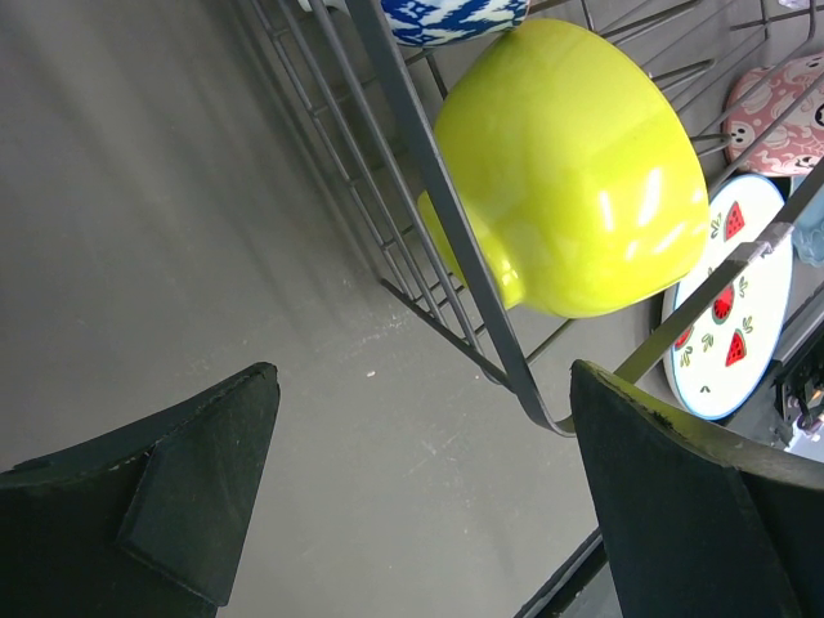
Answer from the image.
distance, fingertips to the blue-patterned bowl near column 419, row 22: 10.1cm
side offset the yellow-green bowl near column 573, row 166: right 4.1cm
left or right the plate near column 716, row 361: right
